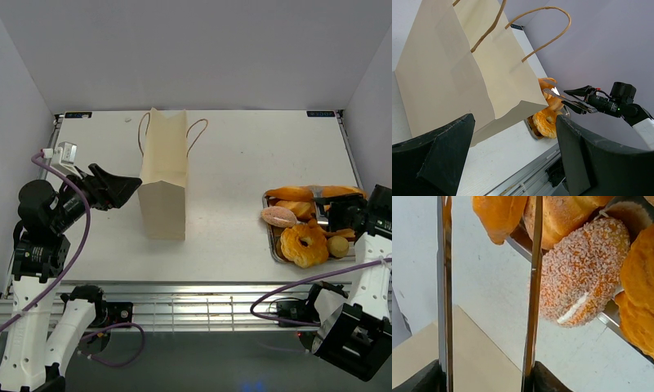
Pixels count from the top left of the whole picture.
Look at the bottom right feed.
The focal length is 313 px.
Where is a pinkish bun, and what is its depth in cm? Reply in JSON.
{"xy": [584, 270], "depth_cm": 21.6}
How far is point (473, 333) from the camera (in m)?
0.56
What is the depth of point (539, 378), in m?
0.12
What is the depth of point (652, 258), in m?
0.17
